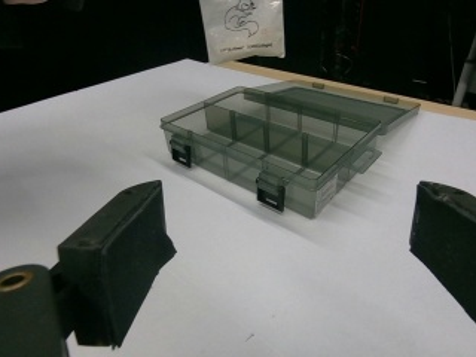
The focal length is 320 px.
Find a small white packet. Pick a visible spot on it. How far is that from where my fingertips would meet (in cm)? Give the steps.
Where the fingertips would meet: at (286, 197), depth ≈ 11.2 cm
Small white packet: at (243, 23), depth ≈ 30.9 cm
Forward = object depth − fingertip depth = 30.9 − 11.2 = 19.7 cm
Right of the fingertips ≈ -2.6 cm
Down from the fingertips ≈ -15.5 cm
Straight-line distance = √(forward² + right² + down²) = √(19.7² + (-2.6)² + (-15.5)²) = 25.2 cm
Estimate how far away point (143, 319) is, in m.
0.202
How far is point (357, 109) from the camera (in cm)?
43.5
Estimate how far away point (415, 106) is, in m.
0.423
